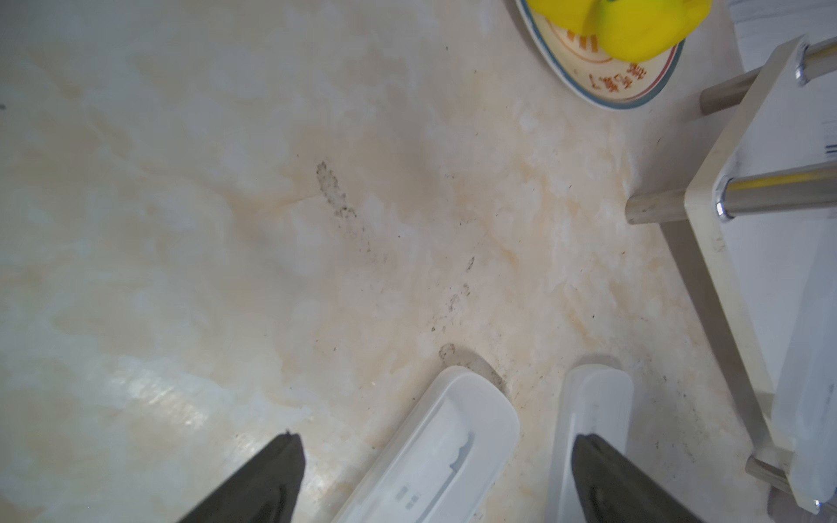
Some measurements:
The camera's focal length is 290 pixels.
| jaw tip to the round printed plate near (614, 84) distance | 26.7 cm. |
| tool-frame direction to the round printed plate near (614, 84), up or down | Up. |
